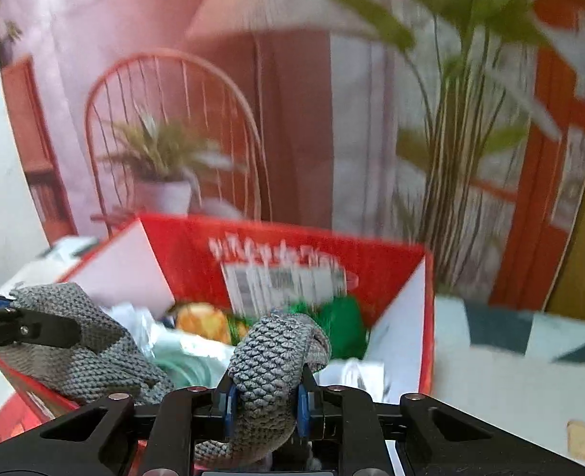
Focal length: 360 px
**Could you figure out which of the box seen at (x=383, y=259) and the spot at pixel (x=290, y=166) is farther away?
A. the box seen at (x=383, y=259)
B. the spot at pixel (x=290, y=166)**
B. the spot at pixel (x=290, y=166)

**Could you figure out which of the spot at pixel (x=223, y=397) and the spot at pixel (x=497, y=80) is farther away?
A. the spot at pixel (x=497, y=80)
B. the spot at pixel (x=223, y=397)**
A. the spot at pixel (x=497, y=80)

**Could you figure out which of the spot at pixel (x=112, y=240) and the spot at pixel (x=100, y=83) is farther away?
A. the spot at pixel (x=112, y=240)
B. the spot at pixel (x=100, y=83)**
B. the spot at pixel (x=100, y=83)

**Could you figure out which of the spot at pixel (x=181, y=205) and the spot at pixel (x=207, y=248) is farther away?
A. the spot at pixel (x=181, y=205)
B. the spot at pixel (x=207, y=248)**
A. the spot at pixel (x=181, y=205)

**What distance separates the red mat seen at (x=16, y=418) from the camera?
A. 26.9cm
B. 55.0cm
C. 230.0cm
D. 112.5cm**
A. 26.9cm

